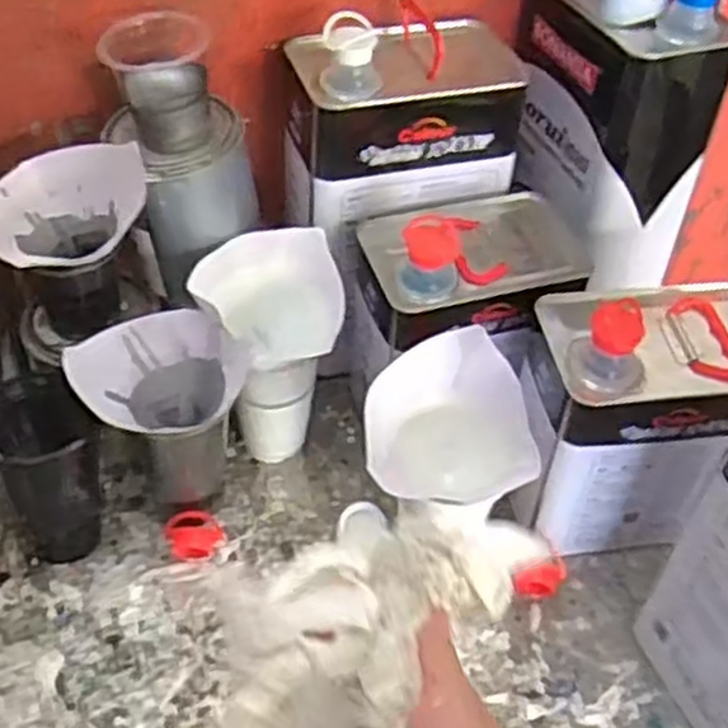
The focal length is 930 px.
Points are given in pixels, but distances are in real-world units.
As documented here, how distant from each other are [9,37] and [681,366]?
52.3 cm

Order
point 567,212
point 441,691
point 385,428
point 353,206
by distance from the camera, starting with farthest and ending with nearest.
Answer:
point 567,212, point 353,206, point 385,428, point 441,691

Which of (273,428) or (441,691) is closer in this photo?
(441,691)

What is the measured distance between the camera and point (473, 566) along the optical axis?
0.500 metres

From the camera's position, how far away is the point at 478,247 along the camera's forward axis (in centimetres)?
73.0

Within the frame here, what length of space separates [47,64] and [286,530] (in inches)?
15.79

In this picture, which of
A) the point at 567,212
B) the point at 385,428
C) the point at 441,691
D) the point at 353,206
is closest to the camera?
the point at 441,691

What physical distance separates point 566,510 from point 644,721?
15.1 centimetres

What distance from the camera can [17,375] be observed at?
2.409 feet

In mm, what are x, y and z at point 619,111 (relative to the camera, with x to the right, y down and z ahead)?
(195, -194, 698)

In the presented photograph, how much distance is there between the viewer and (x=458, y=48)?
694 mm

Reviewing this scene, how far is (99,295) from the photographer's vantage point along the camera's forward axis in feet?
2.266

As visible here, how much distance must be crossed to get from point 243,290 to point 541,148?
28.8 cm

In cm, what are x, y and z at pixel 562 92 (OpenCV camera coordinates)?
(16.2, -22.3, 74.5)

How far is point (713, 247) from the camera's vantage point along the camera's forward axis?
924 mm

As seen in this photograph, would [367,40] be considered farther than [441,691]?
Yes

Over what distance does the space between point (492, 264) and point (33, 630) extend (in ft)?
1.419

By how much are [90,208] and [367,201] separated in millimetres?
213

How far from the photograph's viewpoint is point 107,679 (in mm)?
665

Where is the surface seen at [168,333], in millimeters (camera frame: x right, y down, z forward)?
(-147, -24, 693)

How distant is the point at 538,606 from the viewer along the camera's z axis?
717mm

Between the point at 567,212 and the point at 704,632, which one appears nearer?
the point at 704,632

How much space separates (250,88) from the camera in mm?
731
